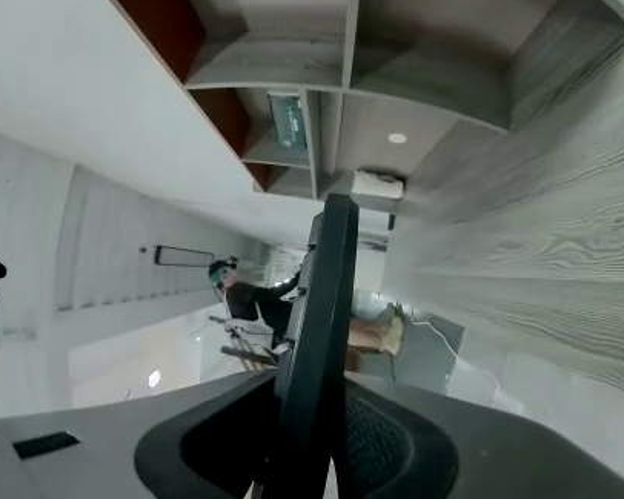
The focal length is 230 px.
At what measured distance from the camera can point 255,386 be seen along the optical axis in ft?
0.28

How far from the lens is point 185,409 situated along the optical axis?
0.198 ft

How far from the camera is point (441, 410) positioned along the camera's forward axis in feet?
0.20

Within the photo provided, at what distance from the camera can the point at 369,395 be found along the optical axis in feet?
0.26

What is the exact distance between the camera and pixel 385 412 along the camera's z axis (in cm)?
6.5

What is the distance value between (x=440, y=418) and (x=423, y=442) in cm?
1.4

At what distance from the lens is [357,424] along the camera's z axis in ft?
0.25

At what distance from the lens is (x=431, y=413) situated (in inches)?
2.38

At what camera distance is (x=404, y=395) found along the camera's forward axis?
0.07 metres

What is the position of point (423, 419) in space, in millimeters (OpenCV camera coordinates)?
(34, 52, 58)

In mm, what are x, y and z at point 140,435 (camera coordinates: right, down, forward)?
(-46, 50, 43)

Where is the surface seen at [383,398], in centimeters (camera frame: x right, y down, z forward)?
(2.6, 5.4, 7.4)

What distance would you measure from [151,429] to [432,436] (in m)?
0.08

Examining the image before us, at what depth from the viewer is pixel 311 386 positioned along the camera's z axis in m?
0.08
